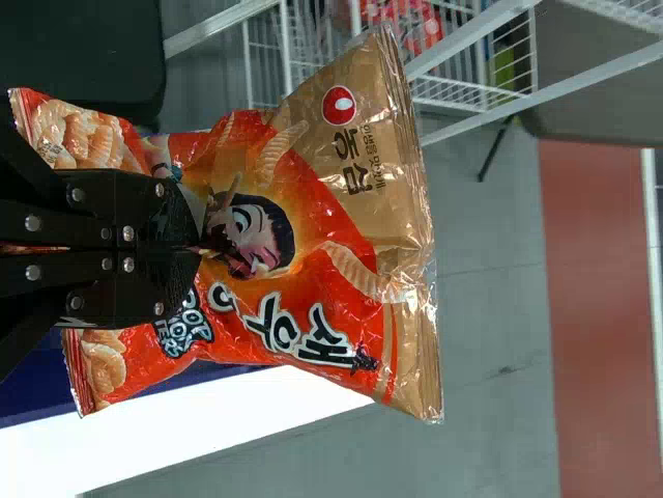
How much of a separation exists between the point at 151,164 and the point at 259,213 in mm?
73

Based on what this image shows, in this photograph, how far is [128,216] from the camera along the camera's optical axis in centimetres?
13.0

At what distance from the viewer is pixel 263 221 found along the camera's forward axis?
0.167 m

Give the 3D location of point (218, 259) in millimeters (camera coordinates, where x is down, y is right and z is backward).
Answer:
(6, -54, -187)

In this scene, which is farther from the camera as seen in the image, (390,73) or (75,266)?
(390,73)

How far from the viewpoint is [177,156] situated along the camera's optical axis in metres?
0.201

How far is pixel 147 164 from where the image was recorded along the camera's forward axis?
201 millimetres

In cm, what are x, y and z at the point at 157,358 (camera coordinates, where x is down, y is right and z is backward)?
(5.9, -9.4, -21.5)

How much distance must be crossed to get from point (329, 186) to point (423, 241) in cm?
4.3

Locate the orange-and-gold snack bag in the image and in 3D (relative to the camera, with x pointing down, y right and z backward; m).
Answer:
[342,208], at (-0.015, 0.002, -0.159)

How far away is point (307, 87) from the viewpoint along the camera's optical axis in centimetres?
16.4

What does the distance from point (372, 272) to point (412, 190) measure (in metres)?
0.036

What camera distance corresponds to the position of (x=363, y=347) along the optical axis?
173 mm

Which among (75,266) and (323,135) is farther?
(323,135)

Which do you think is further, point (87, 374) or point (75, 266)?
point (87, 374)

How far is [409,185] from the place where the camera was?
6.29 inches

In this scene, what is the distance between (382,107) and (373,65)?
0.63 inches

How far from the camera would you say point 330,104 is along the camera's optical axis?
15.9 centimetres
